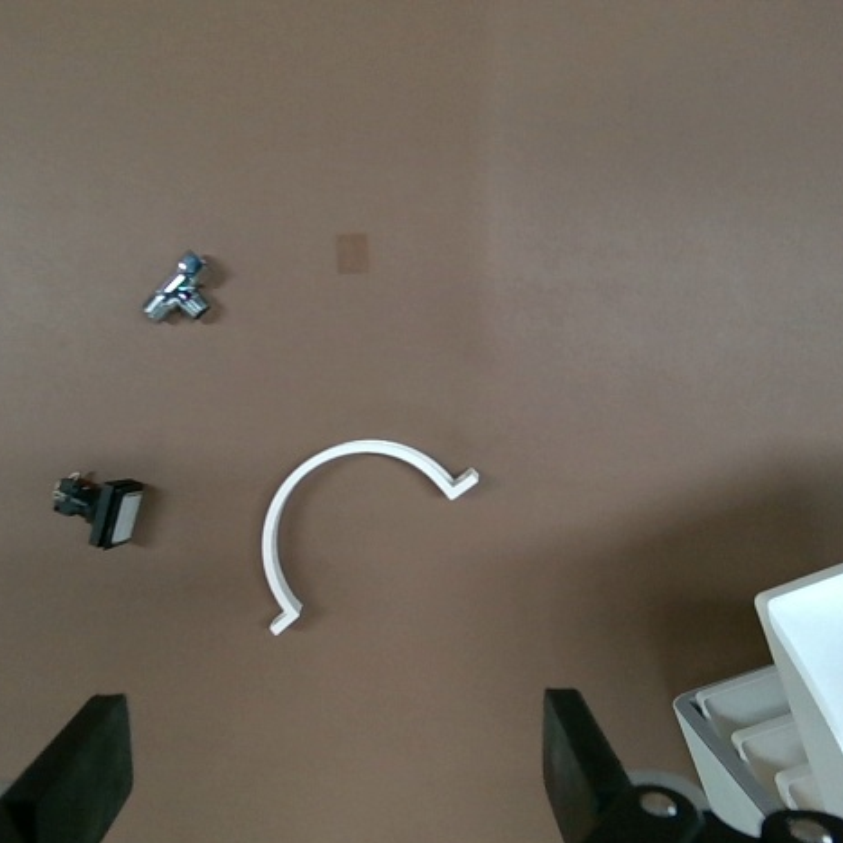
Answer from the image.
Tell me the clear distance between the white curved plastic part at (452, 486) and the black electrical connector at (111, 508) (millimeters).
96mm

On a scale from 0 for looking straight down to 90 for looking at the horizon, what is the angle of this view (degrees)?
4 deg

